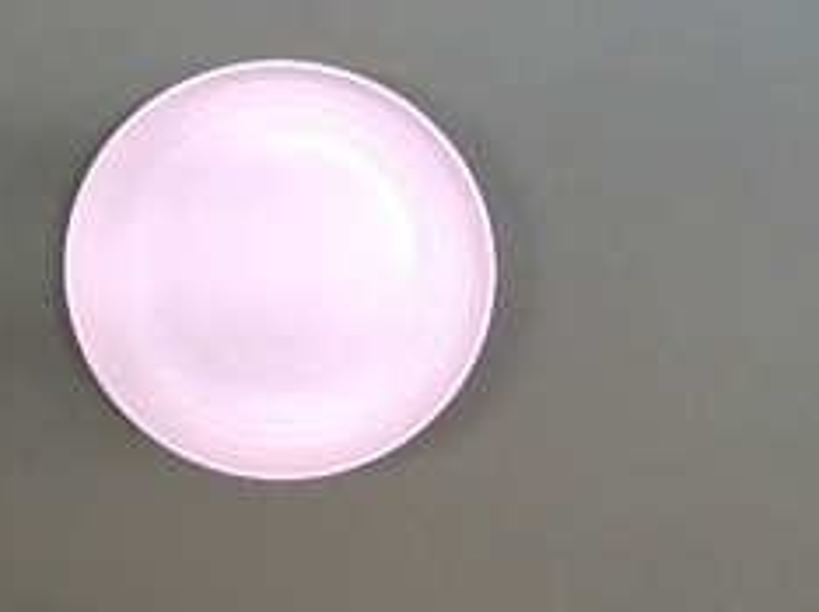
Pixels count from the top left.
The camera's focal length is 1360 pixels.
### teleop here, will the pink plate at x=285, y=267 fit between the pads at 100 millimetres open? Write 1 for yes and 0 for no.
0

